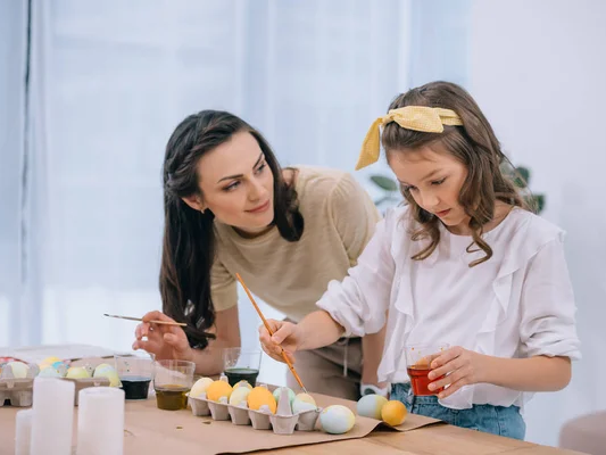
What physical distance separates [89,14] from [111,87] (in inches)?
15.3

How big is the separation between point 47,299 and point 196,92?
1384 mm

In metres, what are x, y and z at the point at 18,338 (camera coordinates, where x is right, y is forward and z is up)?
(-1.46, 4.28, -0.57)

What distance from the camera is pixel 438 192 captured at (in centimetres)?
186

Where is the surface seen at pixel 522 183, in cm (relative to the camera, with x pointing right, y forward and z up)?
(57, 214, 11)

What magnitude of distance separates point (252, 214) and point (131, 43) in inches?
92.9

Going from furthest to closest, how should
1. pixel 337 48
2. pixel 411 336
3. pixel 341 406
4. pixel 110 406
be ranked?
pixel 337 48, pixel 411 336, pixel 341 406, pixel 110 406

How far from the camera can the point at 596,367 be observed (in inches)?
159

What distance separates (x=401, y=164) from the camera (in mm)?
1888

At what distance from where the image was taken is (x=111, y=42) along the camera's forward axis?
4.39 m

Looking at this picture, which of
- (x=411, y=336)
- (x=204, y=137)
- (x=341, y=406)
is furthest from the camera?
(x=204, y=137)

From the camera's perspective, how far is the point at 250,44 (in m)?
4.88

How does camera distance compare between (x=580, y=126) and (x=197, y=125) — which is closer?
(x=197, y=125)

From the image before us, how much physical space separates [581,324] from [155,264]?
2263 millimetres

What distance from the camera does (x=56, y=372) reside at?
1817mm

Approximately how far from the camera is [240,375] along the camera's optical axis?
190 centimetres

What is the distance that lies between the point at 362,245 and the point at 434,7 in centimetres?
304

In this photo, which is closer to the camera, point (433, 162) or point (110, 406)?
point (110, 406)

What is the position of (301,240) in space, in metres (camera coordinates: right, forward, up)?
(0.00, 2.60, -0.04)

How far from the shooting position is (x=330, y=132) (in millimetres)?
5139

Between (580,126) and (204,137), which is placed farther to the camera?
(580,126)

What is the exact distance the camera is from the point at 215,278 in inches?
105

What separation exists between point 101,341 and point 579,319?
2.48 metres
